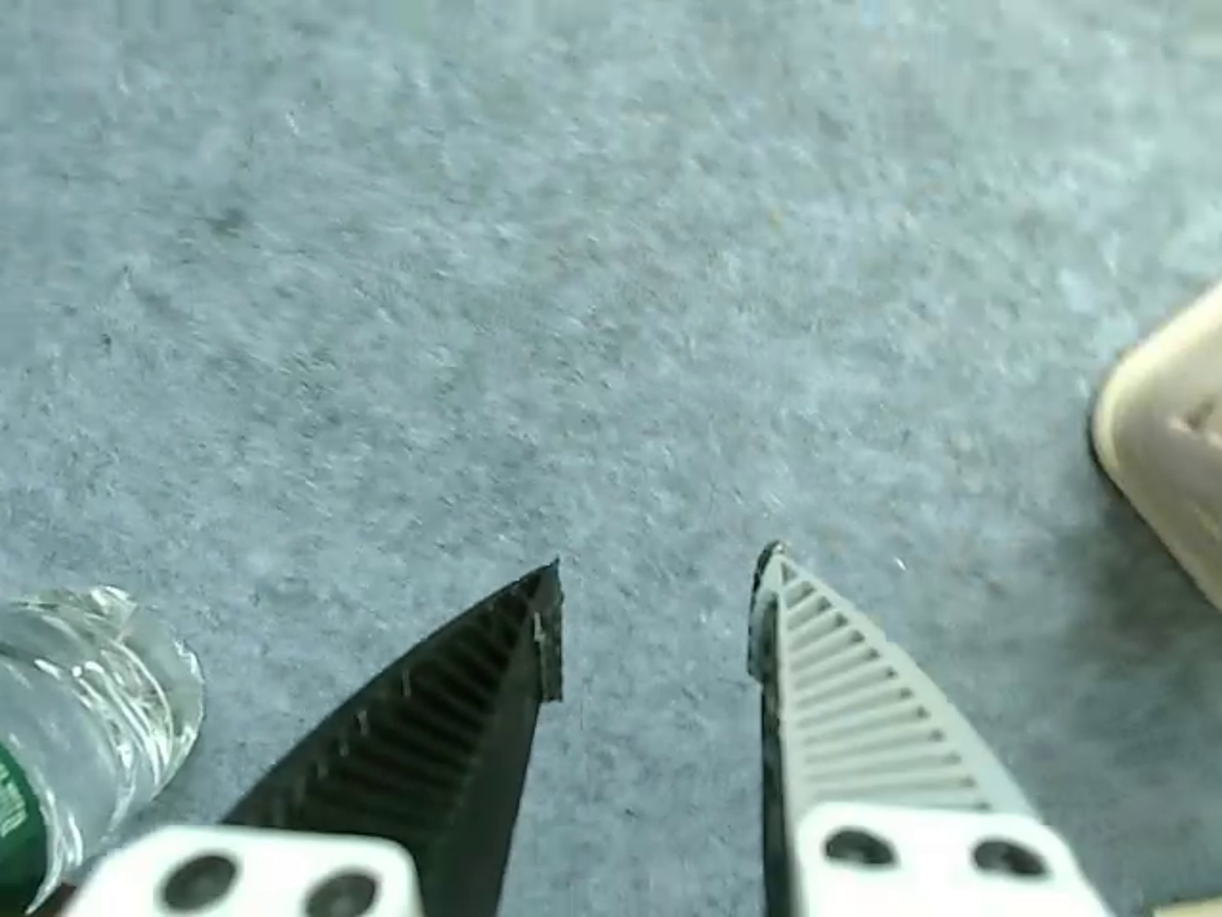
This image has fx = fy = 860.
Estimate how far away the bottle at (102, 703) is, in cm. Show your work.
Physical span ~ 6.5 cm
Opposite edges: (102, 587), (102, 847)
Span in the image = 847 - 587 = 260 px
Distance from the camera = focal length * physical span / span in the image = 860 * 6.5 / 260 = 21.5 cm
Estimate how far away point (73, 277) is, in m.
0.21
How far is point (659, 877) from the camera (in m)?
0.23
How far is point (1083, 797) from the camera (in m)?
0.21
